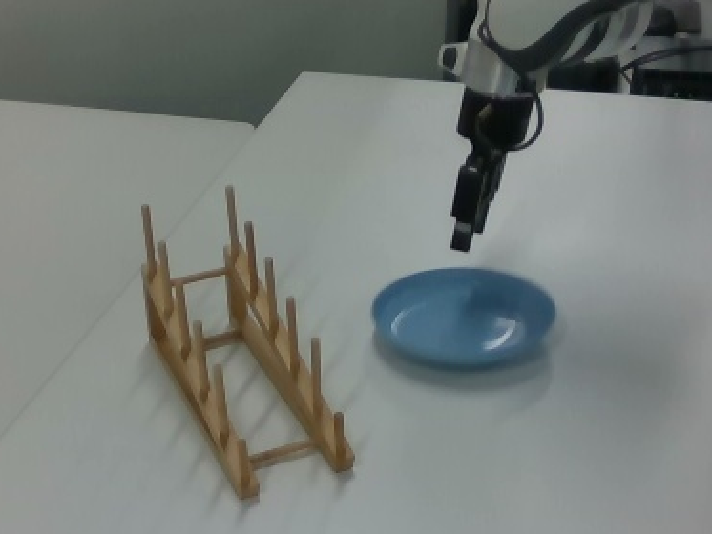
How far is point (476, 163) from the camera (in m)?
1.251
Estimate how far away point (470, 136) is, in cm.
125.2
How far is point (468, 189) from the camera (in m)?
1.248
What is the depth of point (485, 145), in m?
1.246
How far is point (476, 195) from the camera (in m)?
1.244
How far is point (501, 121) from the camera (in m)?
1.231
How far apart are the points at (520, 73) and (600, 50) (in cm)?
10.1
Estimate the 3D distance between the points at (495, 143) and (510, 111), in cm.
3.7
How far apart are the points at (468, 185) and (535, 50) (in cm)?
19.8
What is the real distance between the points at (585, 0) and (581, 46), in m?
0.064
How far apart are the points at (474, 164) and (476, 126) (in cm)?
4.0
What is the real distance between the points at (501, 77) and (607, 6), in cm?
19.3
